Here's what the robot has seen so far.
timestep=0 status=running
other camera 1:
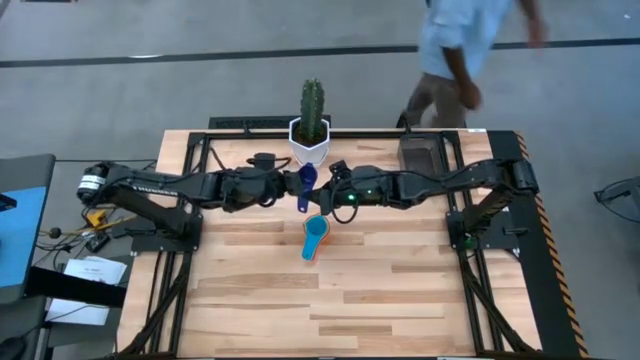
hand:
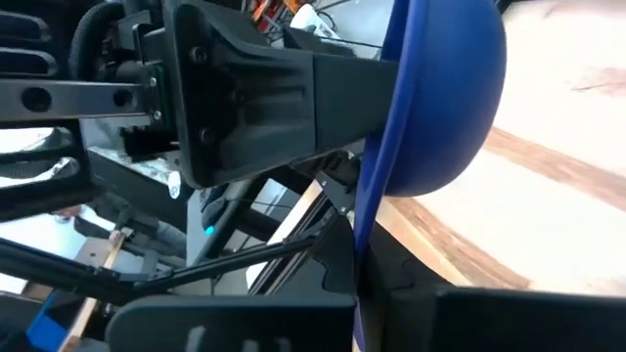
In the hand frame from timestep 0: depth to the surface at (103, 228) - 281.8cm
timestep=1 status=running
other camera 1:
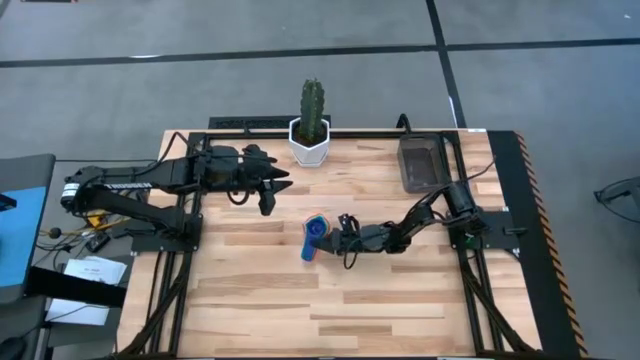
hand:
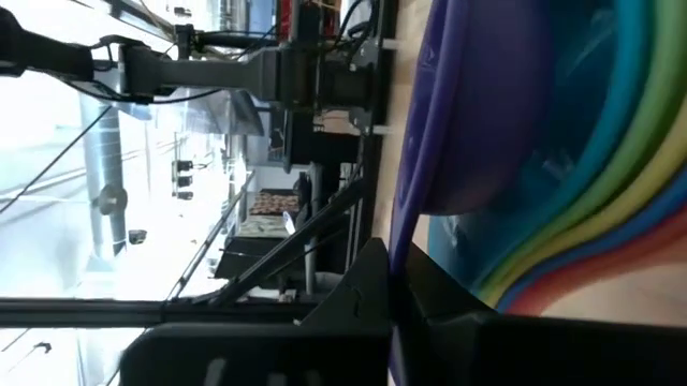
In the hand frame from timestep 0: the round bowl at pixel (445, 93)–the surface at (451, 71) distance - 0.5cm
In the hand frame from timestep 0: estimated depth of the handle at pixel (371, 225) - 8.5cm
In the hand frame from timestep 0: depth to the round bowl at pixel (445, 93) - 8.3cm
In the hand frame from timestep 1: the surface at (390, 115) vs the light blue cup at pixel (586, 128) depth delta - 32.2cm
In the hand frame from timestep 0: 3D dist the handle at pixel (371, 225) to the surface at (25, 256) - 56.0cm
